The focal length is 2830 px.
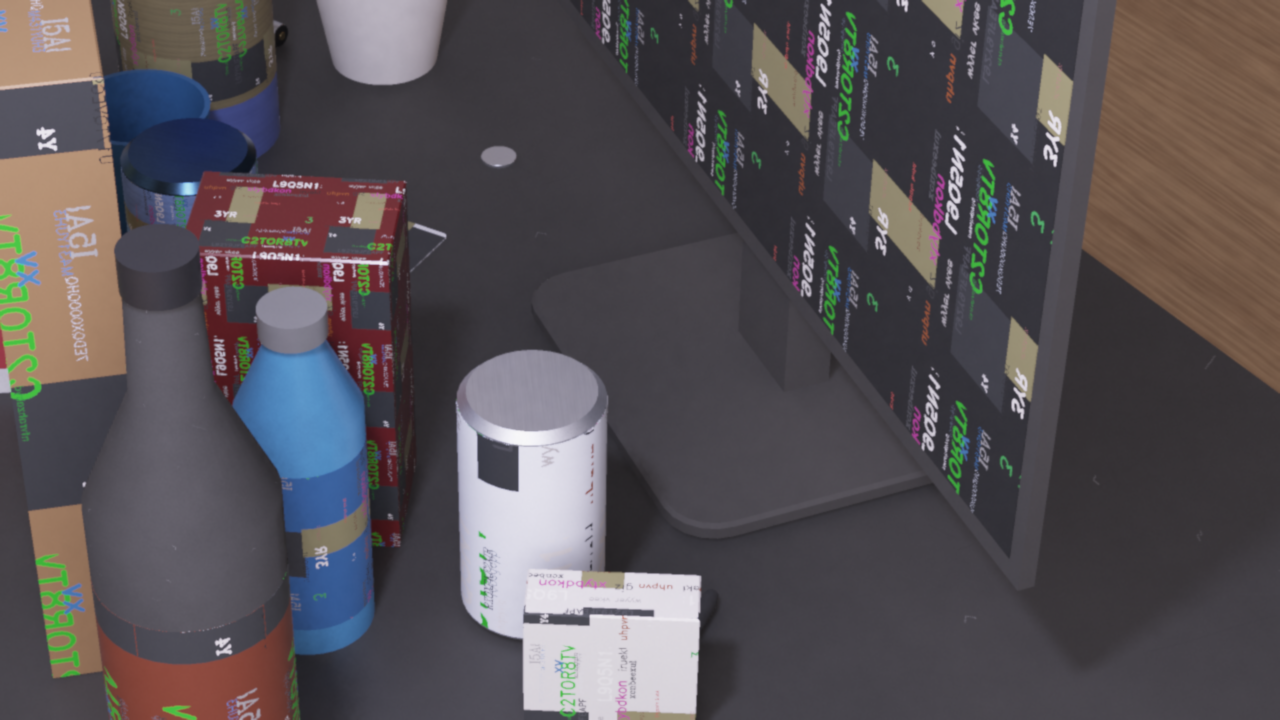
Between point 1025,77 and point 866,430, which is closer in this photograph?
point 1025,77

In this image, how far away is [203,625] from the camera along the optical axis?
106.8cm

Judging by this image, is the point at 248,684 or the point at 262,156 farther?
the point at 262,156

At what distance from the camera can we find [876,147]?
1226 millimetres

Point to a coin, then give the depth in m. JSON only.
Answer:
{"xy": [498, 157], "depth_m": 1.597}

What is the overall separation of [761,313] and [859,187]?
183mm

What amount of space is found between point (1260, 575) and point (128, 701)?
0.544 m

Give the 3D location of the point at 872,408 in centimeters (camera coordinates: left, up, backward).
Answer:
(-11.6, -2.4, -141.0)

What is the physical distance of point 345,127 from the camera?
1.622m

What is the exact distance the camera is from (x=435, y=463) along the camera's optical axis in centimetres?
138.5

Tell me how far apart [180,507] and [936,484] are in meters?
0.365

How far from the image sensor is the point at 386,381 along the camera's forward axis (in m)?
1.274

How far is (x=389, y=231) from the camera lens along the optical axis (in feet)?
4.111

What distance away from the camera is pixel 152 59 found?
154.2 centimetres

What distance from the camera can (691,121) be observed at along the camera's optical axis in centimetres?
142.5

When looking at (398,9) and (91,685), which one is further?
(398,9)

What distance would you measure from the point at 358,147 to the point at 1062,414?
440mm

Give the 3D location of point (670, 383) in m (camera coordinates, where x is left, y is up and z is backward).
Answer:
(-0.015, -0.012, -1.423)
